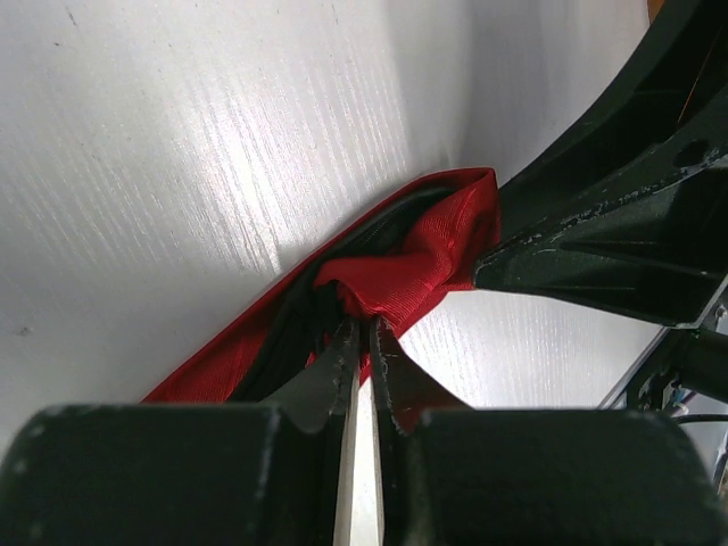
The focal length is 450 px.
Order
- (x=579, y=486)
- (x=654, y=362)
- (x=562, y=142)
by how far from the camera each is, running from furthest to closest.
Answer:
(x=654, y=362)
(x=562, y=142)
(x=579, y=486)

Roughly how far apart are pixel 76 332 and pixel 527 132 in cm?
20.0

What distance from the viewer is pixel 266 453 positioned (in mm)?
34

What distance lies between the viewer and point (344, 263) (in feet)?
0.472

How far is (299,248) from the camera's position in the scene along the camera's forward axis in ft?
0.491

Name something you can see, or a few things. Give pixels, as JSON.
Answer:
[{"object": "red tie", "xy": [420, 267]}]

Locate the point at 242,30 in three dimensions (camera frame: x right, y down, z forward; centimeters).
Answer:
(-3.4, -6.6, 12.3)

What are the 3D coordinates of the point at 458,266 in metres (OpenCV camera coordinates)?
(0.034, -0.001, 0.163)

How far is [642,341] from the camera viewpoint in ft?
1.267

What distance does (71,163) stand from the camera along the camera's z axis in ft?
0.347

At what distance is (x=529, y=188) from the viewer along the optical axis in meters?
0.174

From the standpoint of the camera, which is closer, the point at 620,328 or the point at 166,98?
the point at 166,98

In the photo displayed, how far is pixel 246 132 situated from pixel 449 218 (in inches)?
2.85

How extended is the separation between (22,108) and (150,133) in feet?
0.086

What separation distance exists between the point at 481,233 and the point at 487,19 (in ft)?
0.295

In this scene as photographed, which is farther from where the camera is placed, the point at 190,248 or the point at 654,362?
the point at 654,362

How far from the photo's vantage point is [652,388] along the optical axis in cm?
39.4

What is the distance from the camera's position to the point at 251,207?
136mm
